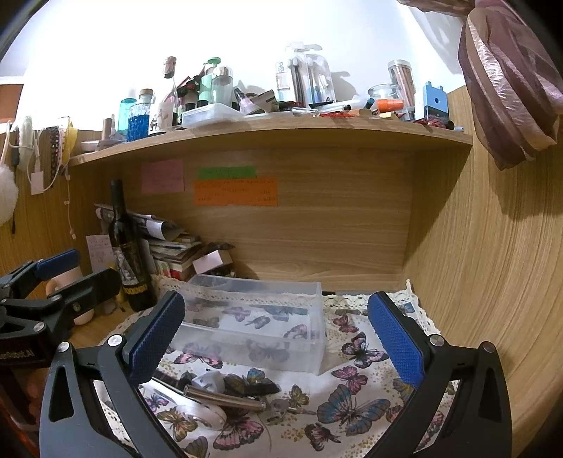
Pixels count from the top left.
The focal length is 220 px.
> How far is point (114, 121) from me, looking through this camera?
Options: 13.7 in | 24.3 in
13.7 in
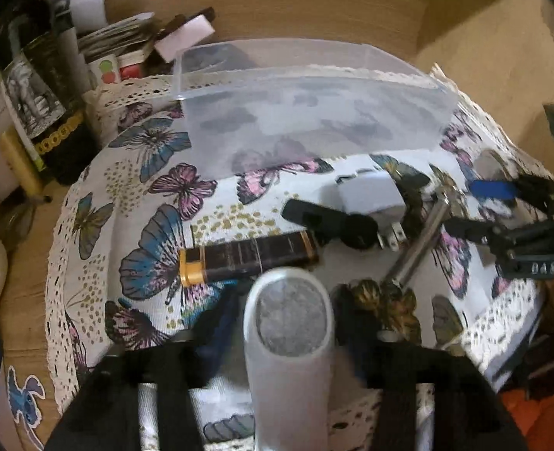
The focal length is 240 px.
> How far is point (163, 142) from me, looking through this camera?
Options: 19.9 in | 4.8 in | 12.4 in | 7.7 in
7.7 in
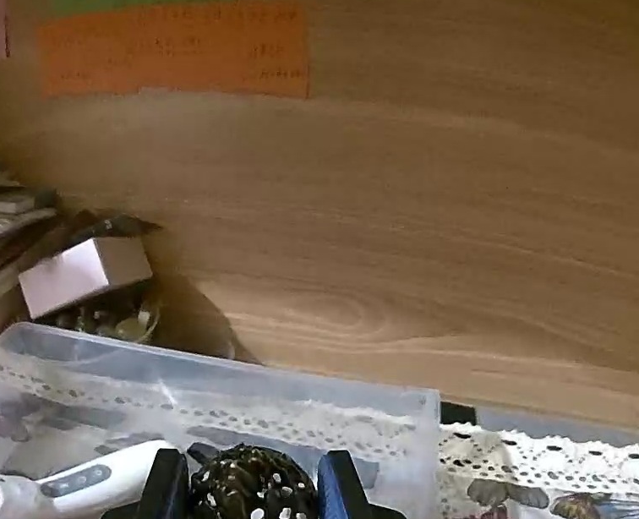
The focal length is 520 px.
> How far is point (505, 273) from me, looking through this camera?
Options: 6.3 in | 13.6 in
13.6 in
